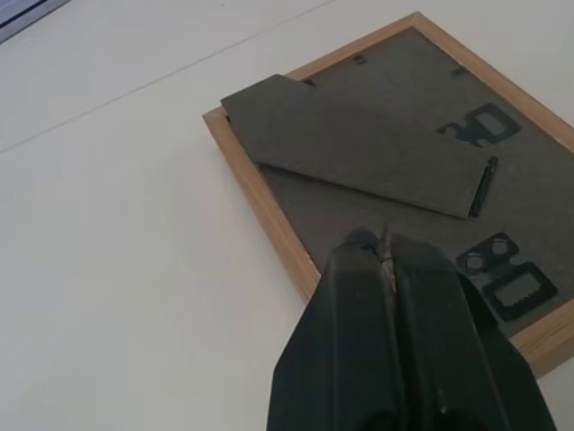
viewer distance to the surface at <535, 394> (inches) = 2.4
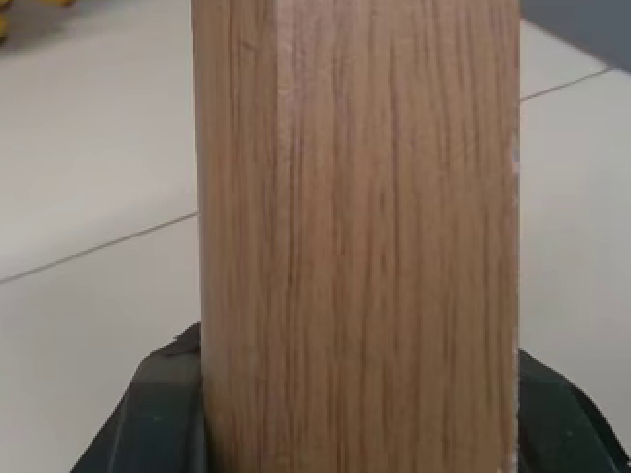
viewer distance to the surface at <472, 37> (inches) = 2.9
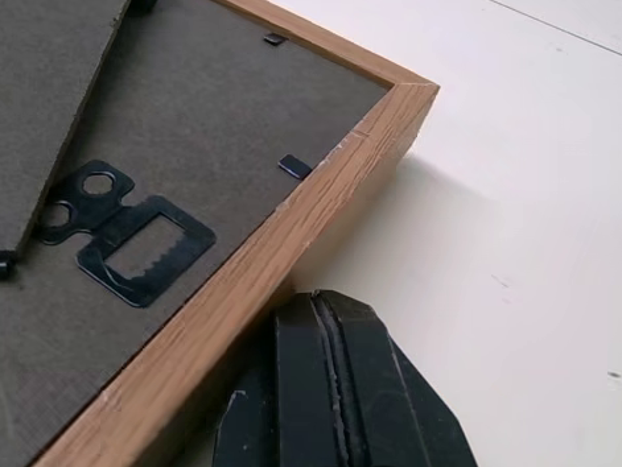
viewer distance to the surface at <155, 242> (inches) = 3.4
